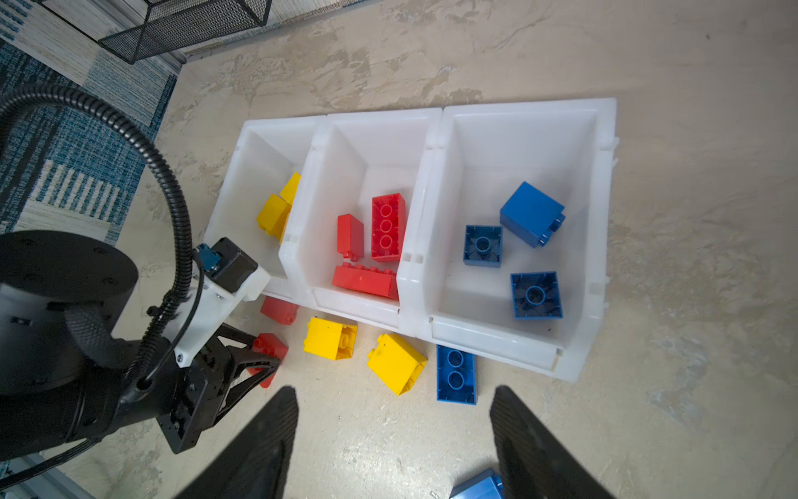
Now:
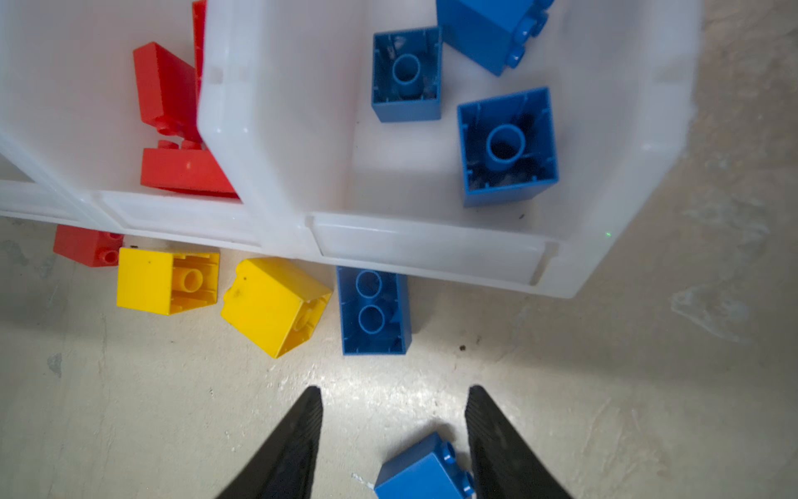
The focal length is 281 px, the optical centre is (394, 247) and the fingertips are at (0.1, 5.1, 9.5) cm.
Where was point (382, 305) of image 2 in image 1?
[462, 372]
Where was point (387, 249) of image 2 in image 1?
[470, 340]
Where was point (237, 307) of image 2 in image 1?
[378, 361]
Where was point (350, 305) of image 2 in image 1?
[443, 370]
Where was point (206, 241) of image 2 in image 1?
[362, 320]
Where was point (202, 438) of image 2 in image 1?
[328, 450]
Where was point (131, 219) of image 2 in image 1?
[322, 302]
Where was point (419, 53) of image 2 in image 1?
[490, 236]
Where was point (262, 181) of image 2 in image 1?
[416, 301]
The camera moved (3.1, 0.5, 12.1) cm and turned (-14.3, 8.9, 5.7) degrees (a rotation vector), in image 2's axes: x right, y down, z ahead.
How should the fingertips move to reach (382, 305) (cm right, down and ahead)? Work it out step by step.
Same point in image 1: (462, 372)
Lens distortion: small
With the camera's turn undone = (462, 372) rotated by (14.3, -8.9, -5.7) degrees = (421, 288)
Disparity in x = 421 - 382 = 39 px
Pixels from centre = 421 - 394 = 27 px
Depth = (focal length * move right - pixels from centre * move ahead) / disparity = (281 * 3.1 - 27 * 12.1) / 39 = (871.1 - 326.7) / 39 = 544.4 / 39 = 14.0 cm
Right of the camera ~ -0.6 cm
Down from the camera ~ 2.7 cm
Offset = (right, down, depth) - fingertips = (-0.6, 2.7, 14.0) - (0.1, 5.1, 9.5) = (-0.7, -2.4, 4.5) cm
Between the fingers? no
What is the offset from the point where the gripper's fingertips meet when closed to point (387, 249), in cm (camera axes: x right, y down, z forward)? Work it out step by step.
Same point in image 1: (470, 340)
Lens distortion: small
With the camera's turn undone = (470, 340) rotated by (14.3, -8.9, -5.7) degrees = (427, 260)
Disparity in x = 427 - 387 = 40 px
Pixels from centre = 427 - 394 = 33 px
Depth = (focal length * move right - pixels from centre * move ahead) / disparity = (281 * 3.1 - 33 * 12.1) / 40 = (871.1 - 399.3) / 40 = 471.8 / 40 = 11.8 cm
Right of the camera = (x - centre x) * depth / focal length = (387 - 394) * 11.8 / 281 = -0.3 cm
Down from the camera = (y - centre y) * depth / focal length = (249 - 247) * 11.8 / 281 = 0.1 cm
Offset = (right, down, depth) - fingertips = (-0.3, 0.1, 11.8) - (0.1, 5.1, 9.5) = (-0.4, -5.0, 2.3) cm
Between the fingers? no
